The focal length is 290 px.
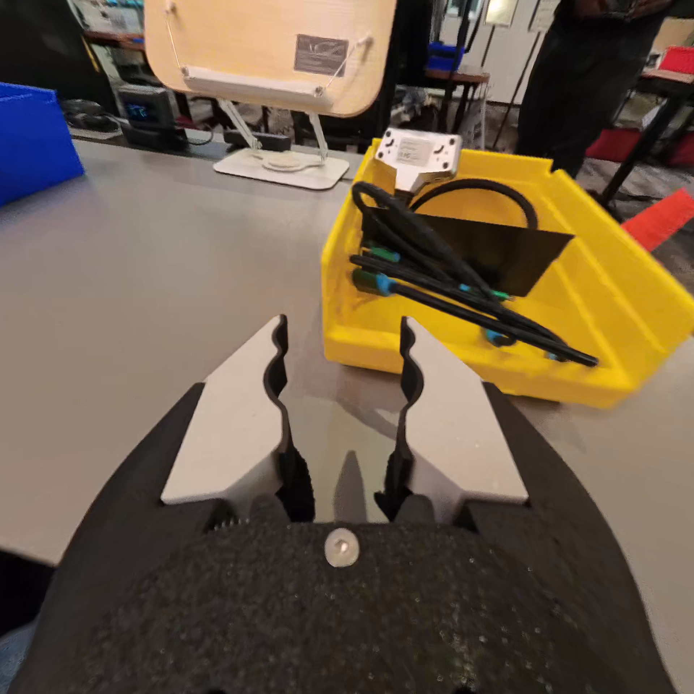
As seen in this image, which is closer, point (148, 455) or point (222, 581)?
point (222, 581)

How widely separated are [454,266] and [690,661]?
231 mm

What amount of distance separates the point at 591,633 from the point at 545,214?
38.1 centimetres

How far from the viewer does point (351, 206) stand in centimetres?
23.2

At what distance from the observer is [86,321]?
26.2cm

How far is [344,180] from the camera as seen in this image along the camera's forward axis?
54.0 centimetres

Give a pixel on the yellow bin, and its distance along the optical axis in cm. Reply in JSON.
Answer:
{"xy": [586, 390], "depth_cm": 19.4}

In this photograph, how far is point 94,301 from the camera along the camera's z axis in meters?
0.280

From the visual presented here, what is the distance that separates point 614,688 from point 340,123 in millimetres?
2017

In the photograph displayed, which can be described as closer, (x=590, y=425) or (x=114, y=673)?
(x=114, y=673)

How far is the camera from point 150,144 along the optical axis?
57.7 cm

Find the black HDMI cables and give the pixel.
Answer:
(469, 296)

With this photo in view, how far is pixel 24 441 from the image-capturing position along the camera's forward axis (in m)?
0.190

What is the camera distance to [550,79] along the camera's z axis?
4.373 feet

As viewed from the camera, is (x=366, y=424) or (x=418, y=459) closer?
(x=418, y=459)

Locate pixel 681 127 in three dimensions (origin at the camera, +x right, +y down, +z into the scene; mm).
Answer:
(3550, -2327, 3090)

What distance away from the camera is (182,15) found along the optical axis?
0.398m

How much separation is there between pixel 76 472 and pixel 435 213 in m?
0.443

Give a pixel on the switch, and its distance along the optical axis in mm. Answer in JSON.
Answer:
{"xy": [418, 159], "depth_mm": 324}

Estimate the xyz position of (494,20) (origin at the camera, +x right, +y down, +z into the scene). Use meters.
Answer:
(1.311, -2.903, 2.591)
